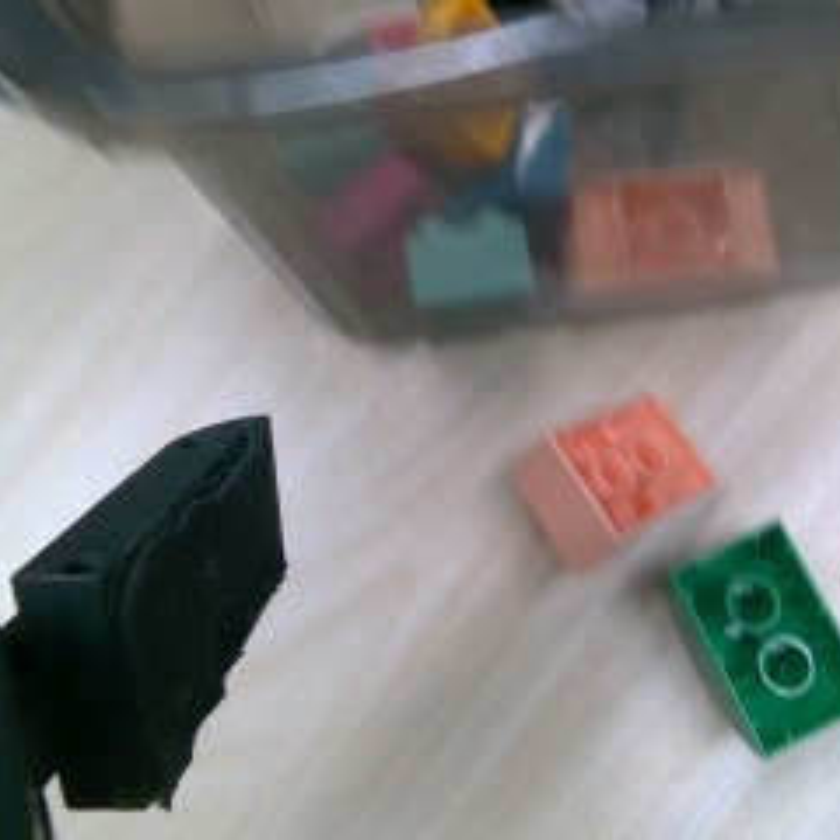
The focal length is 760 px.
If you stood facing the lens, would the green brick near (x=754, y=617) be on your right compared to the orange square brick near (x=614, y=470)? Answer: no
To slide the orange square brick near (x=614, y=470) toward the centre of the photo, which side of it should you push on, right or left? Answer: right
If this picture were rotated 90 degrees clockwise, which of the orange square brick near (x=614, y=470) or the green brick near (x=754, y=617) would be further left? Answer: the green brick
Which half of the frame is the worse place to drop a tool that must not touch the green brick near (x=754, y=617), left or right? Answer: right
